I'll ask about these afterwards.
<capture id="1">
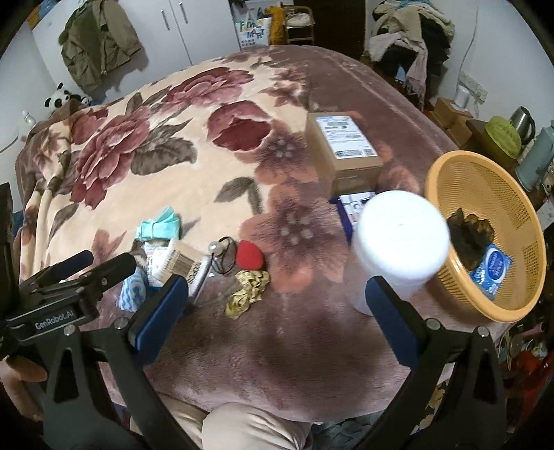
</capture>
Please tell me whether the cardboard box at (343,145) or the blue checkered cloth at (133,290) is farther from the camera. The cardboard box
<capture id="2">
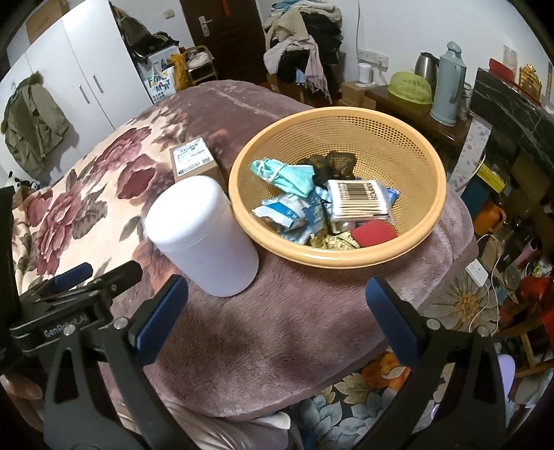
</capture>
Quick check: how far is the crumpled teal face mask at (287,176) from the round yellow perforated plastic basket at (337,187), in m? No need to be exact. 0.07 m
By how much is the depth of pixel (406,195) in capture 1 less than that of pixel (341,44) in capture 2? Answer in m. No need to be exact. 1.02 m
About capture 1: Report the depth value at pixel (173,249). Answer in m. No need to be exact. 0.31 m
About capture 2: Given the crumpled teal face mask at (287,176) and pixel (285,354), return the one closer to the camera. Pixel (285,354)
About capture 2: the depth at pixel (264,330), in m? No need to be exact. 0.24 m
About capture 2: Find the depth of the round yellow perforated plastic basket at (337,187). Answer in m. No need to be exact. 0.27 m
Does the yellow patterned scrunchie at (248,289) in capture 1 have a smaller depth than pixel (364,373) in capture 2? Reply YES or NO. YES
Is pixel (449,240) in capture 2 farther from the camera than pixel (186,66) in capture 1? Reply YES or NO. NO
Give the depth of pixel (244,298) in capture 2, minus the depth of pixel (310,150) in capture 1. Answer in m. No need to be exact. -0.14 m
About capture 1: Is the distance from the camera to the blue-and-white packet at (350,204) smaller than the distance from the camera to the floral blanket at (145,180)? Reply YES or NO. YES
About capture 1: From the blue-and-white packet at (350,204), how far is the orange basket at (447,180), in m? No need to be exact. 0.18 m
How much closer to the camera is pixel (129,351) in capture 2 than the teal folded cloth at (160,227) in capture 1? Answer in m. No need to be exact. 0.29 m
